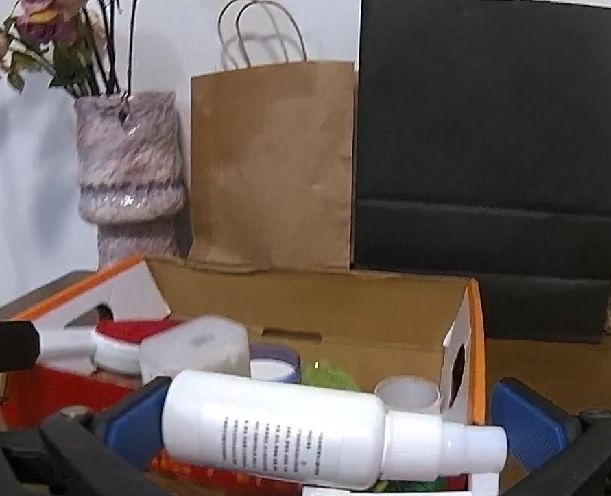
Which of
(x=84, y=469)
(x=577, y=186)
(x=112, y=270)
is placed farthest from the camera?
(x=112, y=270)

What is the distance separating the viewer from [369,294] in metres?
0.450

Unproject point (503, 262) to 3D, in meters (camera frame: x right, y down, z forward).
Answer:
(0.185, 0.013, 0.452)

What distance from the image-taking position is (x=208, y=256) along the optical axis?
0.601 meters

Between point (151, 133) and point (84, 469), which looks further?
point (151, 133)

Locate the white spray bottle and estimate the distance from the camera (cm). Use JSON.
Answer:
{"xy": [275, 436], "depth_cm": 11.4}

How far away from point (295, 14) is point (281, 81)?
10.4 cm

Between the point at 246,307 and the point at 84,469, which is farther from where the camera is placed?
the point at 246,307

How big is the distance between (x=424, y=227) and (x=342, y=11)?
0.902 ft

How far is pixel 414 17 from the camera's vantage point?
0.432m

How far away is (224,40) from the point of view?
590 mm

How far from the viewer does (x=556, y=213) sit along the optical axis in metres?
0.427

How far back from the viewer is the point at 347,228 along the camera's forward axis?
1.720 feet

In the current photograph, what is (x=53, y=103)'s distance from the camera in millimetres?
686

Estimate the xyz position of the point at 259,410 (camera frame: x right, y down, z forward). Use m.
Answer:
(-0.011, 0.039, 0.118)

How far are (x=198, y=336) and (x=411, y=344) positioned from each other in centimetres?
22.5

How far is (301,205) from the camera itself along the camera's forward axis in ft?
1.748

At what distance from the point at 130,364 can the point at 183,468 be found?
87 mm
